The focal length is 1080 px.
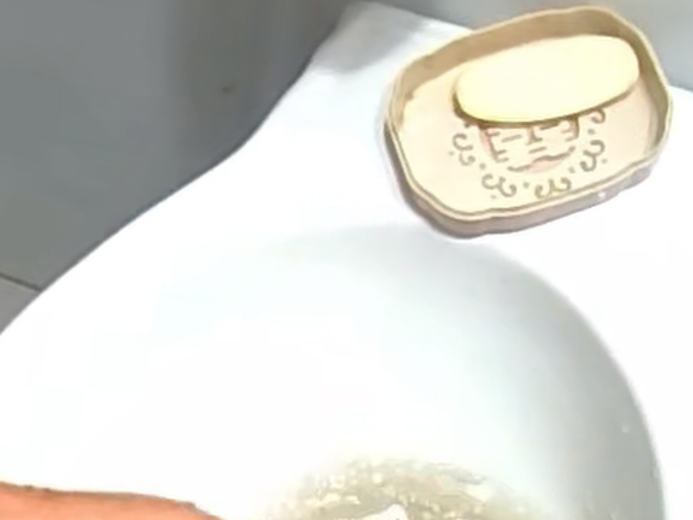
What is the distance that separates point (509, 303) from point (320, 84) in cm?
15.0

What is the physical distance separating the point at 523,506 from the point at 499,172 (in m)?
0.171

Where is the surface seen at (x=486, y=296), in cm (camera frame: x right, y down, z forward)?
(6.9, 1.8, 53.2)

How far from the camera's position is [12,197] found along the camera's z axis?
1.250m

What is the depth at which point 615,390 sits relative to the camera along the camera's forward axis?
495mm

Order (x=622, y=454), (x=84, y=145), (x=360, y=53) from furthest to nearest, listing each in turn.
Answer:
1. (x=84, y=145)
2. (x=360, y=53)
3. (x=622, y=454)

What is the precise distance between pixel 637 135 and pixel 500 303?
10.6 cm

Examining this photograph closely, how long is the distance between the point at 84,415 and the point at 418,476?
0.185 metres

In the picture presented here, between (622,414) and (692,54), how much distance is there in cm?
18.4

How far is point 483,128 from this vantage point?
0.529 meters

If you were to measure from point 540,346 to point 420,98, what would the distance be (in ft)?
0.449

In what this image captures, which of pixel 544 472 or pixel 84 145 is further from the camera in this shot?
pixel 84 145

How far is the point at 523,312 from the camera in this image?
524mm

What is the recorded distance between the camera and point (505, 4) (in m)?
0.554

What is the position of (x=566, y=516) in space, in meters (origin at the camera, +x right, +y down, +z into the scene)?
(0.110, 0.128, 0.533)

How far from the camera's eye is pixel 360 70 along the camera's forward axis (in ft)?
1.844

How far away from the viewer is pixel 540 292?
510 millimetres

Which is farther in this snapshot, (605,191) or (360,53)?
(360,53)

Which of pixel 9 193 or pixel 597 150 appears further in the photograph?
pixel 9 193

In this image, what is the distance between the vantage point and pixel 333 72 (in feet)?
1.850

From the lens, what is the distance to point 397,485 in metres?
0.563

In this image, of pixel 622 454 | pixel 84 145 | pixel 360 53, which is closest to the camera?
pixel 622 454

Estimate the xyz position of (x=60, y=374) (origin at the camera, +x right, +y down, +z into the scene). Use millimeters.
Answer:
(-148, 60, 582)
